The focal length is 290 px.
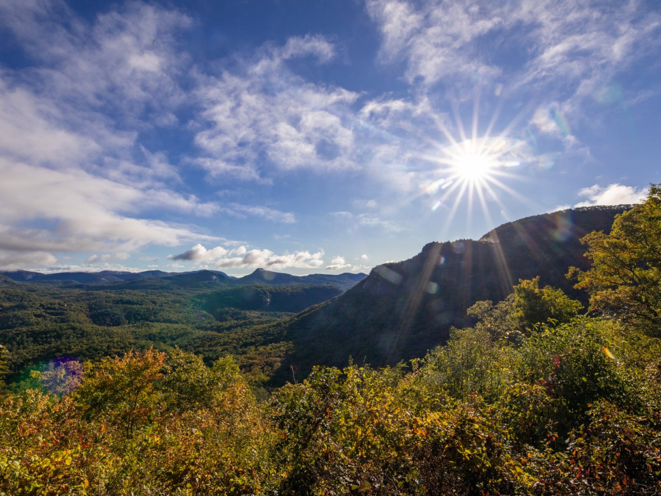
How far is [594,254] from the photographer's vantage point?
2369 centimetres

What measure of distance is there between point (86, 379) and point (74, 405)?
269 inches

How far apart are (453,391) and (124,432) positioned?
65.3 ft

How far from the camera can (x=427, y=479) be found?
658 centimetres

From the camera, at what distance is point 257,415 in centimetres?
2384

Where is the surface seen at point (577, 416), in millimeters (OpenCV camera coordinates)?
(8937, 6147, 10926)

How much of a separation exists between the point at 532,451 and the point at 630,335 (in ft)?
66.6

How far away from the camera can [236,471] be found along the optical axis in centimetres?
830

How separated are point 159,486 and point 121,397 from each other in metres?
21.1

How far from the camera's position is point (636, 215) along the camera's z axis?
21229 millimetres

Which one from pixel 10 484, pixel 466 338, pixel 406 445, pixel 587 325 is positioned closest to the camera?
pixel 10 484

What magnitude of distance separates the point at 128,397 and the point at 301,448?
76.0ft

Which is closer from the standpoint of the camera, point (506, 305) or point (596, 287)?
point (596, 287)

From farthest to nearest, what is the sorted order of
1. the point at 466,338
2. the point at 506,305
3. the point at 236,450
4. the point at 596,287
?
the point at 506,305 → the point at 596,287 → the point at 466,338 → the point at 236,450

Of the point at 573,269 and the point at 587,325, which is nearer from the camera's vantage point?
the point at 587,325

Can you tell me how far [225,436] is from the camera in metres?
14.5

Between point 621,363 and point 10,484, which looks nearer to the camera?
point 10,484

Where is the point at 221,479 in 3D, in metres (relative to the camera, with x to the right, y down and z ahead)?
(-2.96, 6.17, 7.66)

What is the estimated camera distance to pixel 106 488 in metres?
6.74

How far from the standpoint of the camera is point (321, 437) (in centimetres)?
803

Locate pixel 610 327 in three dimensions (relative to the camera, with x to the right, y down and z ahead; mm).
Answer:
(18471, 5327, 20020)

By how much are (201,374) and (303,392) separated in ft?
74.2

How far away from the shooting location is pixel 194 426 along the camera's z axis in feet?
53.1
